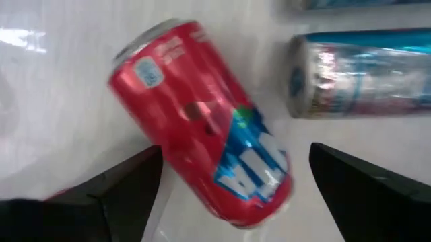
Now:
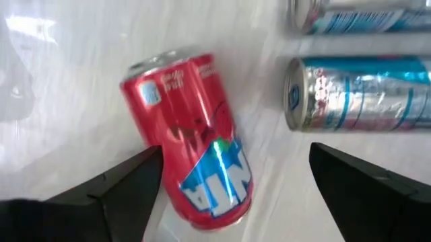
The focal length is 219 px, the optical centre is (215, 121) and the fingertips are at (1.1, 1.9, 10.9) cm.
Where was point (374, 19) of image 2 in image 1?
out of view
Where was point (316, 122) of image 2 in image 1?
[324, 105]
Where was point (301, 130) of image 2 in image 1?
[305, 117]
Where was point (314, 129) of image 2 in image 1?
[320, 115]
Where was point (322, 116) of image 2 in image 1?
[331, 99]
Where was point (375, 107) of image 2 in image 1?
[387, 87]
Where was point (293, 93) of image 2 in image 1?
[294, 77]
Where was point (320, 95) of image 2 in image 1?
[327, 75]
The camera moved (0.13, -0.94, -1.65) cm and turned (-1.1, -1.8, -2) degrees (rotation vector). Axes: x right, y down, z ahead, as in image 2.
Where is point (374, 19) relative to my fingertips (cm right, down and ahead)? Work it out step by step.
Same point in image 1: out of view, so can't triangulate
Estimated depth: about 12.2 cm
Right of the camera: about 9.0 cm
Down from the camera: about -5.8 cm
From the fingertips = (right, down, depth) - fingertips = (9.0, -5.8, 12.2) - (1.1, 1.9, 10.9) = (7.9, -7.7, 1.3) cm
If I closed now, would that point be between the fingertips? no
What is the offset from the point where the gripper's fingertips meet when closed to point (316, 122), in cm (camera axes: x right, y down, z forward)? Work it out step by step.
Same point in image 1: (324, 105)
Lens distortion: small
With the camera's turn undone = (324, 105) rotated by (1.1, 1.8, 2) degrees = (333, 104)
Parallax in y = 104 - 122 = -18 px
Pixels from centre = 104 - 121 = -17 px
Depth = (focal length * move down - pixels from centre * move ahead) / parallax = (219 * (-0.94) - (-17) * (-1.65)) / (-18) = (-205.86 - 28.05) / (-18) = -233.91 / (-18) = 13.0 cm
Right of the camera = (x - centre x) * depth / focal length = (316 - 215) * 13.0 / 219 = 6.0 cm
Down from the camera = (y - centre y) * depth / focal length = (122 - 121) * 13.0 / 219 = 0.1 cm
From the fingertips = (right, down, depth) - fingertips = (6.0, 0.1, 13.0) - (1.1, 1.9, 10.9) = (4.9, -1.8, 2.1) cm
If I closed now, would that point be between the fingertips? no
